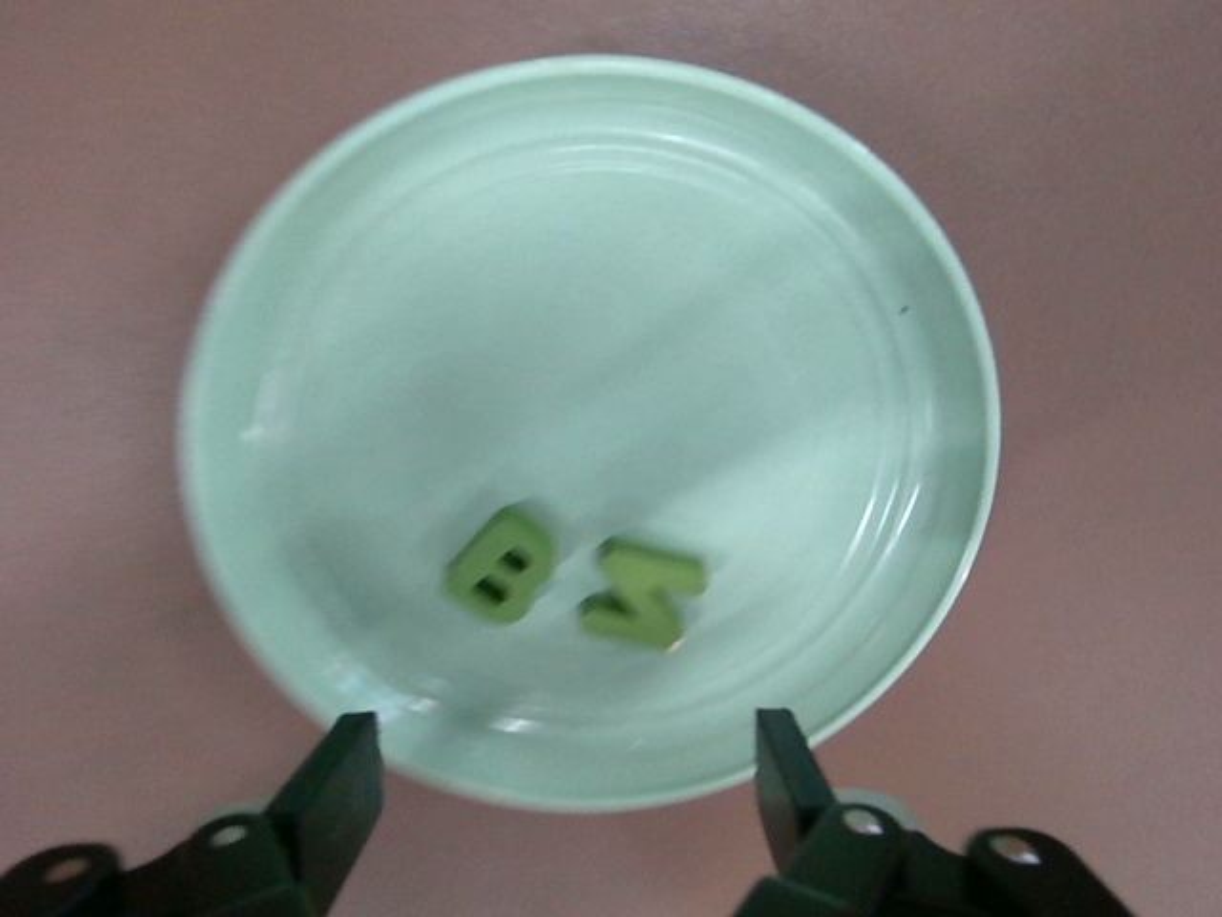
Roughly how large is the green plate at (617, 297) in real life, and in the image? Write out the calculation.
Physical size ≈ 19.2 cm
Edge pixels: (182, 433), (997, 433)
Size in the image = 997 − 182 = 815 px
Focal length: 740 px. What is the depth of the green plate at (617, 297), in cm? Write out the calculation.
Distance from the camera = focal length × physical size / size in the image = 740 × 19.2 / 815 = 17.4 cm
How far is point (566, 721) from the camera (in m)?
0.23
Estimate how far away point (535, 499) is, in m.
0.20
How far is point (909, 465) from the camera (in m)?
0.20
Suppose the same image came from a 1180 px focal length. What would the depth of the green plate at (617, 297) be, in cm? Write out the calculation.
Distance from the camera = focal length × physical size / size in the image = 1180 × 19.2 / 815 = 27.8 cm
